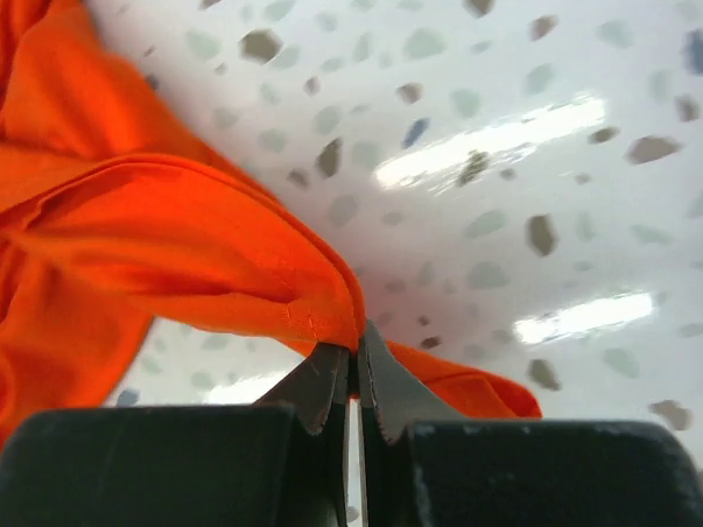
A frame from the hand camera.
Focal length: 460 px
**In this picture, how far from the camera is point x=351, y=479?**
11.3 centimetres.

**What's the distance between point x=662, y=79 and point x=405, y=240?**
It's about 13.8 centimetres.

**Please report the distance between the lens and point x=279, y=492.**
Point x=279, y=492 sits about 3.3 centimetres away.

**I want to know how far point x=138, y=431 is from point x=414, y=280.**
Just about 21.3 centimetres.

